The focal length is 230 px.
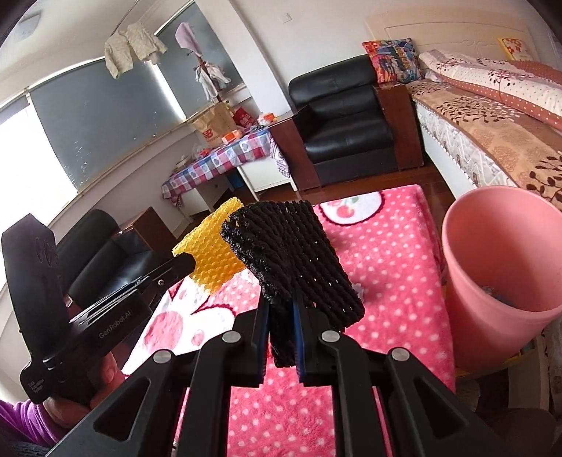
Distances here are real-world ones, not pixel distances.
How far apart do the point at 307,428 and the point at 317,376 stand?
164 millimetres

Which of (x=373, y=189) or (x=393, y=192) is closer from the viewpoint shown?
(x=393, y=192)

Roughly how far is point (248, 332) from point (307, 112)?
169.9cm

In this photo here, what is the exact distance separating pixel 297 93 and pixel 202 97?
1.125 metres

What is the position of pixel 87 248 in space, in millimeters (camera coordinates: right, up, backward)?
(-1343, -120, -1133)

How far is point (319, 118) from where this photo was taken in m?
1.595

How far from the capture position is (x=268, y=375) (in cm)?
22.0

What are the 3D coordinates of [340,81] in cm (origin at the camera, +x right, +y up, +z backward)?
(45.4, 113.9, -143.9)

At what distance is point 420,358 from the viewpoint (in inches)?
6.13

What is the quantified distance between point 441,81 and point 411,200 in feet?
4.098

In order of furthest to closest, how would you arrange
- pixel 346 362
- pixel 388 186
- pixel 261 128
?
1. pixel 261 128
2. pixel 388 186
3. pixel 346 362

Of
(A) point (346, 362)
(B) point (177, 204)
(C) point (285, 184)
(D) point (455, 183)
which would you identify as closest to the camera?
(A) point (346, 362)

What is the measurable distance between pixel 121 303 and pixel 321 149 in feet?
4.575

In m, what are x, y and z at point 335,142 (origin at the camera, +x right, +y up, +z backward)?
(0.331, 0.529, -1.294)

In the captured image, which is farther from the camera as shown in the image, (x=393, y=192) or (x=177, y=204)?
(x=177, y=204)

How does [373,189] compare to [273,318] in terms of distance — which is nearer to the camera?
[273,318]

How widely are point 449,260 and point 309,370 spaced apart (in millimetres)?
211

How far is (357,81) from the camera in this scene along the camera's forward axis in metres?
1.377

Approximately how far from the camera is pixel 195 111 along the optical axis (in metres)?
2.211

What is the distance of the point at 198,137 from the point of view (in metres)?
2.427

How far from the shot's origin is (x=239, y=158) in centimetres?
161.6

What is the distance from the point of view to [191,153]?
7.683 feet

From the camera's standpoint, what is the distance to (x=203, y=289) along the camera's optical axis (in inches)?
7.45
